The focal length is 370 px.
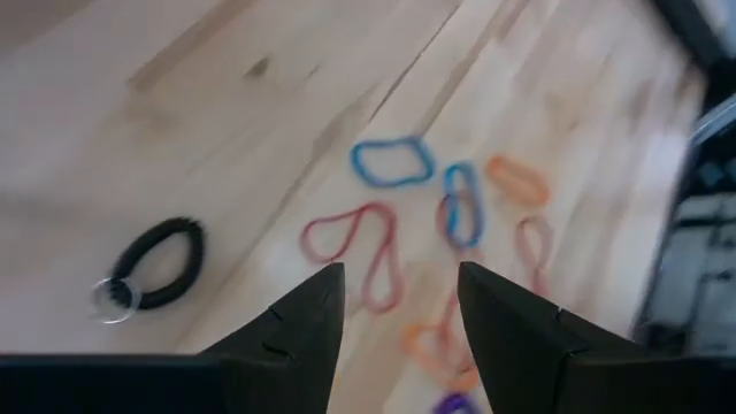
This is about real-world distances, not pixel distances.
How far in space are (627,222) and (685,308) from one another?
2.117m

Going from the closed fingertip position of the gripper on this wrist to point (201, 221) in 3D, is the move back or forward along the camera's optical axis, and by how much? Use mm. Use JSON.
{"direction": "forward", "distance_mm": 121}

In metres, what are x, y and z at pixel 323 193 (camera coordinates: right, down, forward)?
(-0.034, -0.012, 0.268)

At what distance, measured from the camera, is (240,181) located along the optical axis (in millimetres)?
244

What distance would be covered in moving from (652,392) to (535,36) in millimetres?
431

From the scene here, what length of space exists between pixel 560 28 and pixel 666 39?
229 millimetres

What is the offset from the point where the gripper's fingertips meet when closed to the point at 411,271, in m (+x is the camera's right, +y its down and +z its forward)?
(0.021, 0.029, 0.181)

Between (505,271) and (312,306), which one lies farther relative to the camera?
(505,271)

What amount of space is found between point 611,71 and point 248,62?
42.7cm

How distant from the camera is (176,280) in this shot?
8.63 inches

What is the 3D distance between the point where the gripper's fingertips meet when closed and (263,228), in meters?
0.160

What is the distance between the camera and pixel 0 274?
187mm

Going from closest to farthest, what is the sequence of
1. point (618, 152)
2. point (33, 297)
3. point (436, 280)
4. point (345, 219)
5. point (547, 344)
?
point (547, 344), point (33, 297), point (345, 219), point (436, 280), point (618, 152)

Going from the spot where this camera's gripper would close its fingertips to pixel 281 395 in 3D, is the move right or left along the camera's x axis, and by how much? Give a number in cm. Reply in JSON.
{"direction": "left", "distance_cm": 2.3}

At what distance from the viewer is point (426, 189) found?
30.6cm

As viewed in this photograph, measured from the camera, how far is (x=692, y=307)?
1.979 meters

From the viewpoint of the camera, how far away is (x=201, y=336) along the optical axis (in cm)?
22.3

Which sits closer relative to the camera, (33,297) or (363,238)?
(33,297)

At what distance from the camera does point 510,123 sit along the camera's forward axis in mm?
360

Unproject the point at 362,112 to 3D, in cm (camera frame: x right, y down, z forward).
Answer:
(-0.7, -7.7, 29.0)

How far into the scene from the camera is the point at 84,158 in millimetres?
209

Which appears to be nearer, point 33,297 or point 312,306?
point 312,306

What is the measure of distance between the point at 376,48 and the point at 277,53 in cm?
8.3

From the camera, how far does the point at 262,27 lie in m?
0.264

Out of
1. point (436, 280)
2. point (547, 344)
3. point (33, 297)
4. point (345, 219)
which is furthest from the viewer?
point (436, 280)

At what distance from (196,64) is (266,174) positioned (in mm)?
83

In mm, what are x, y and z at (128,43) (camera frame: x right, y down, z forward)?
(-149, -103, 226)
